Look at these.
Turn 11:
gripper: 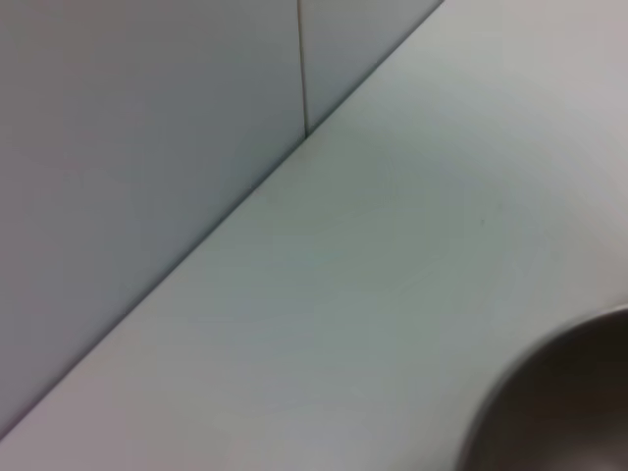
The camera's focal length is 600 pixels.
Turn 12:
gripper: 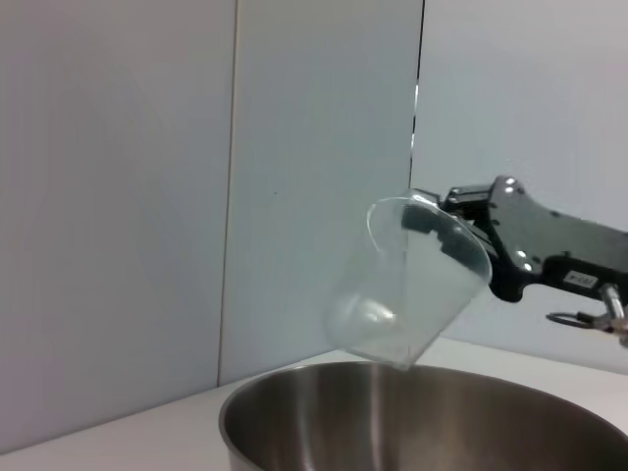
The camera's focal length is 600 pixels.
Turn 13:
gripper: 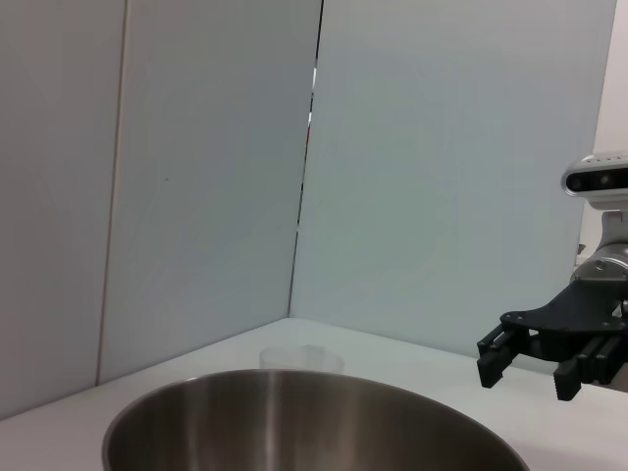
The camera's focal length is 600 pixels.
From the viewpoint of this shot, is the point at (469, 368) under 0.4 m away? no
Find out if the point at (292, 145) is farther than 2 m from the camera no
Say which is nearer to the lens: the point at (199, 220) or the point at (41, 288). the point at (41, 288)
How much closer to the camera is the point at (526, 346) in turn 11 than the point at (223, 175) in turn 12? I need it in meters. 0.280 m
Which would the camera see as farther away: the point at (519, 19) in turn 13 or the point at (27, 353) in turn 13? the point at (519, 19) in turn 13
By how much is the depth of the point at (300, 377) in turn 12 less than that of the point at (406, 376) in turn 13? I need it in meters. 0.319 m
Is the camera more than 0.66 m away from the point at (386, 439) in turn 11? no
